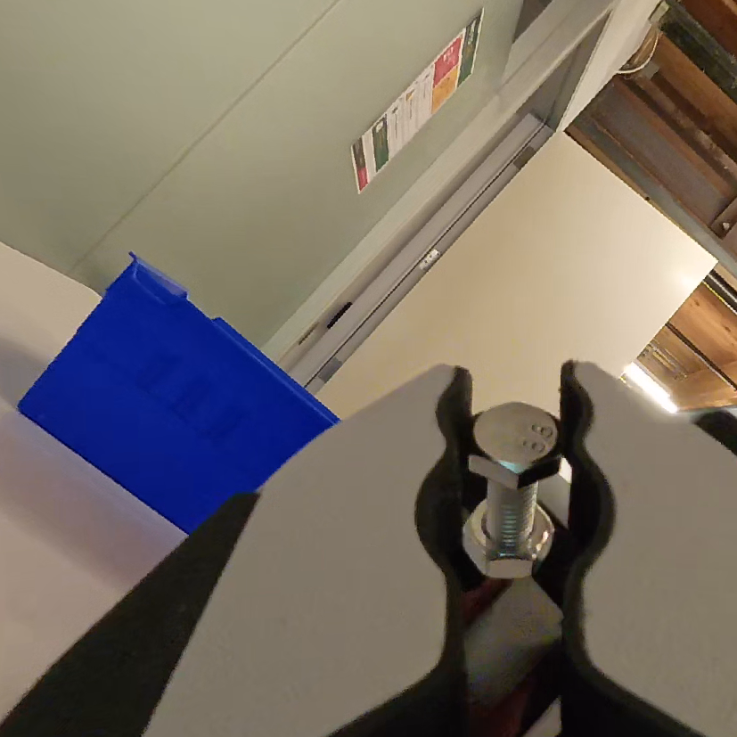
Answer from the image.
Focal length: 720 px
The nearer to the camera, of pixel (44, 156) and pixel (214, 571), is pixel (214, 571).
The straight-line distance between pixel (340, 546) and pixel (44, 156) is 89.3 cm.
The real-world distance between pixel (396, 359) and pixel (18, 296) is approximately 236.6 cm.
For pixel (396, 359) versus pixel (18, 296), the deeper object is pixel (396, 359).
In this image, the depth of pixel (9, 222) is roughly 92.3 cm.
